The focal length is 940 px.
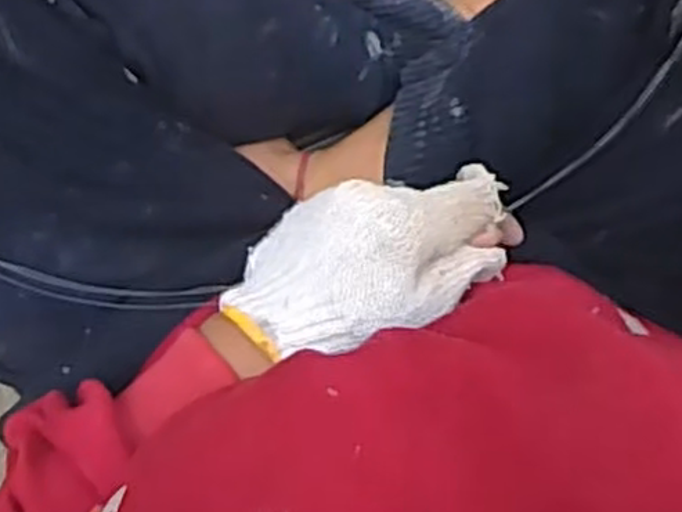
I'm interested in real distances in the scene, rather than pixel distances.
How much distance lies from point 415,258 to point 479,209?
0.042 meters

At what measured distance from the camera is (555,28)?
496 millimetres

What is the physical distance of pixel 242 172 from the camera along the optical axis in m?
0.512

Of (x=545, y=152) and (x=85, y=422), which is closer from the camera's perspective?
(x=85, y=422)

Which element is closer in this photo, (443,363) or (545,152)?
(443,363)

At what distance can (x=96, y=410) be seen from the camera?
38.2 cm

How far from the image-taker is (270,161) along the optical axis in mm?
563

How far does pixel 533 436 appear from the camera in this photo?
11.52 inches

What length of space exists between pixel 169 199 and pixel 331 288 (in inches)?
4.75

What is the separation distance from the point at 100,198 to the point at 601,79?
0.827ft

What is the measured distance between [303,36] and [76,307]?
195 mm

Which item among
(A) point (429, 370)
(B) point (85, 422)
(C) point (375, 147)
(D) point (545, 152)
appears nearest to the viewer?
(A) point (429, 370)

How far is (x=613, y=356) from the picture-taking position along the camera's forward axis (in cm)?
31.7

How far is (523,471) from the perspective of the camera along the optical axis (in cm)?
28.3

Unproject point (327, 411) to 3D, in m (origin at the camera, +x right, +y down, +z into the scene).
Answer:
(-0.006, 0.049, 0.305)

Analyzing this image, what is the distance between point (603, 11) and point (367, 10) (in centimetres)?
13.0

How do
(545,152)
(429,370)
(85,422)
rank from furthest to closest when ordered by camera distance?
(545,152), (85,422), (429,370)

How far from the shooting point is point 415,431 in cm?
29.9

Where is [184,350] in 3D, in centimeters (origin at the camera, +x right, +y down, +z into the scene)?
(-6.9, 4.1, 41.1)

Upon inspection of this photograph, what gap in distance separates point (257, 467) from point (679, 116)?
280 mm

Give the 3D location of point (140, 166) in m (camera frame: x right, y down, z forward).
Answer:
(-0.102, -0.045, 0.467)

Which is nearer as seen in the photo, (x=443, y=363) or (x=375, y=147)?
(x=443, y=363)

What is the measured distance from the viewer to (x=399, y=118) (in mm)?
544
